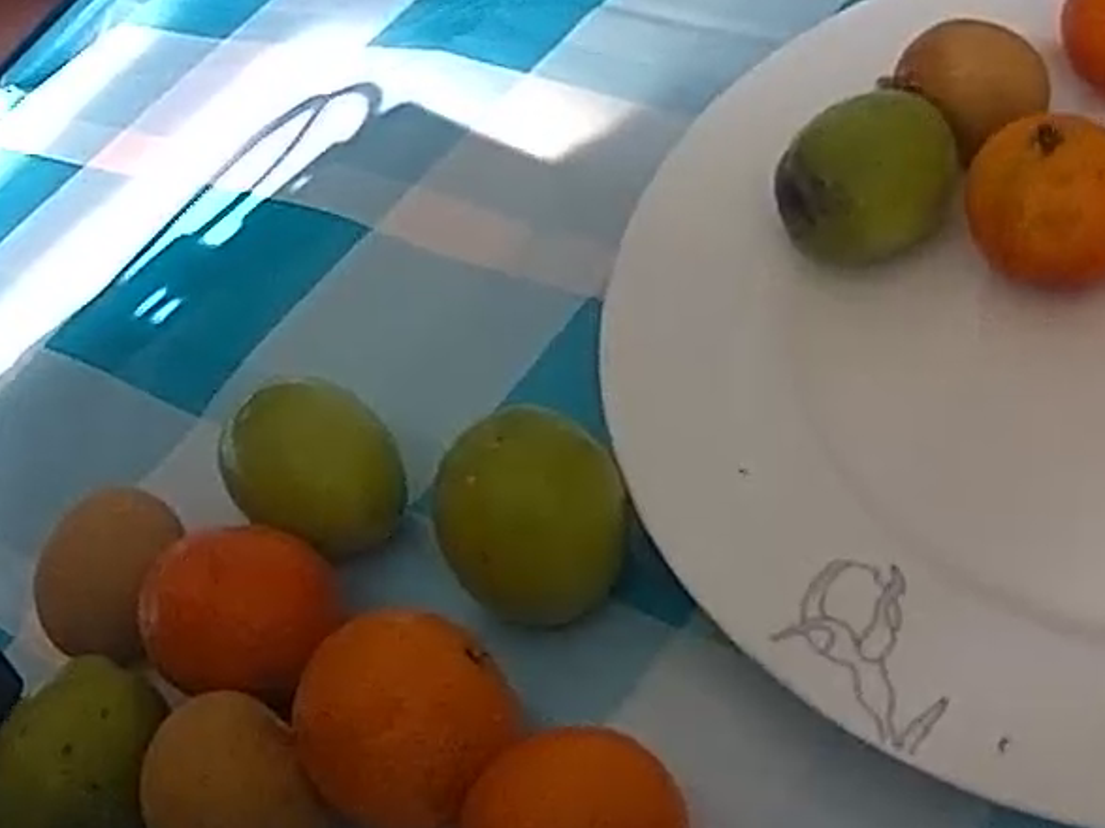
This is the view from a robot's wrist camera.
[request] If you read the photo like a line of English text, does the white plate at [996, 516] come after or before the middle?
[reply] After.
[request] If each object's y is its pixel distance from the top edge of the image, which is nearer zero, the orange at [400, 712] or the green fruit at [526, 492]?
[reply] The green fruit.
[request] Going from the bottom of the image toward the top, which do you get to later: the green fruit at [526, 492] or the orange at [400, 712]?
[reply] The green fruit.
